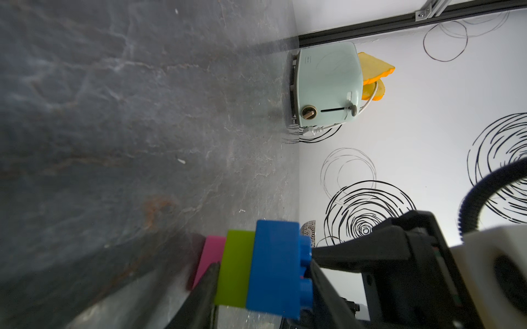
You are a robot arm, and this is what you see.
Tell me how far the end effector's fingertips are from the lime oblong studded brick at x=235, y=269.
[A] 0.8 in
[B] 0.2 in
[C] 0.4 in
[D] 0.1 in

A

